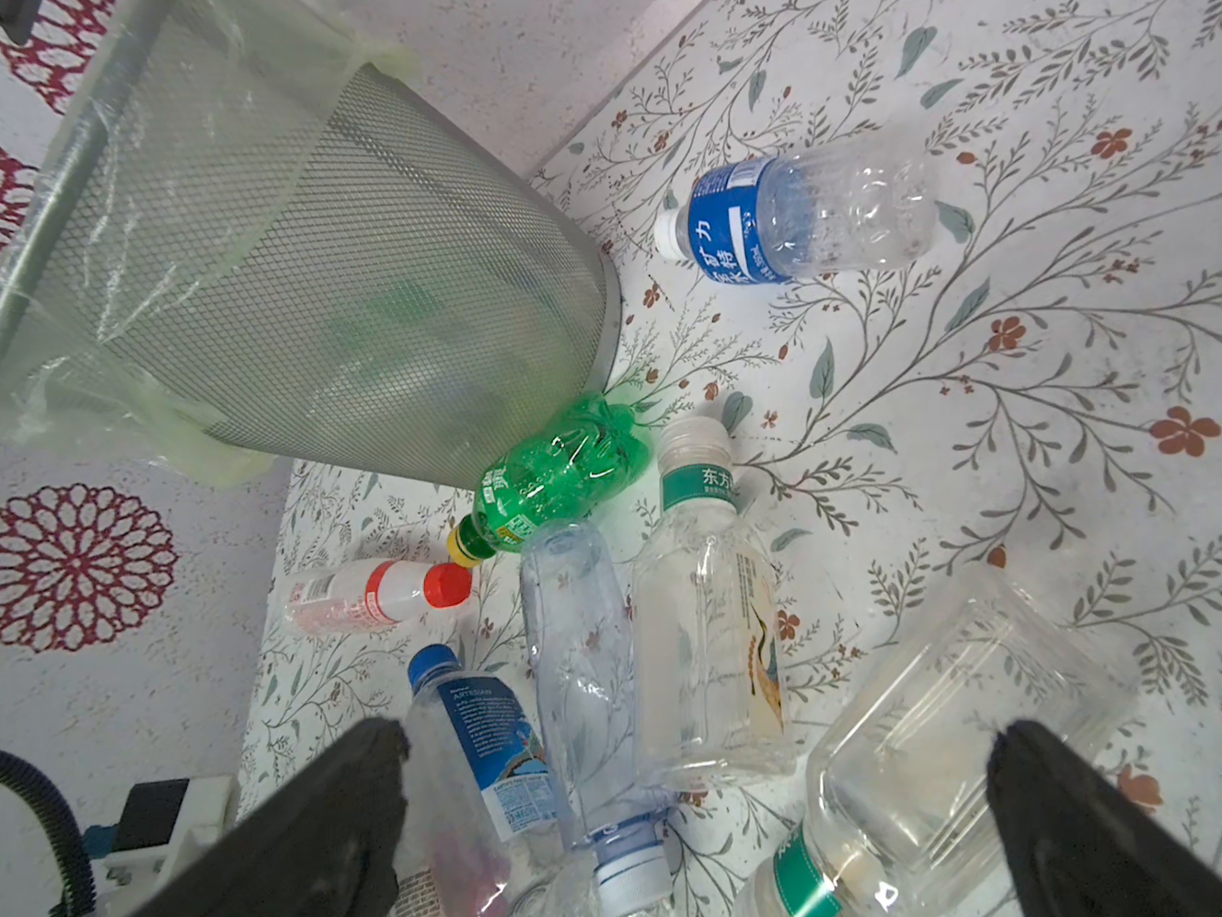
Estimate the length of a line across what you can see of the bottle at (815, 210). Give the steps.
True size: about 16.2 cm
Edge pixels: (653, 233), (930, 194)
Size in the image = sqrt((930 - 653)^2 + (233 - 194)^2) = 280 px
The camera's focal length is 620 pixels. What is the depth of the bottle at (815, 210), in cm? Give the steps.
Distance from the camera = focal length * true size / size in the image = 620 * 16.2 / 280 = 35.9 cm
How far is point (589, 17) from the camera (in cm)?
56.8
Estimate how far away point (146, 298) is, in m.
0.262
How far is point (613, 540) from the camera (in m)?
0.401
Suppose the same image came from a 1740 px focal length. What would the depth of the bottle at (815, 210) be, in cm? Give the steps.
Distance from the camera = focal length * true size / size in the image = 1740 * 16.2 / 280 = 100.7 cm
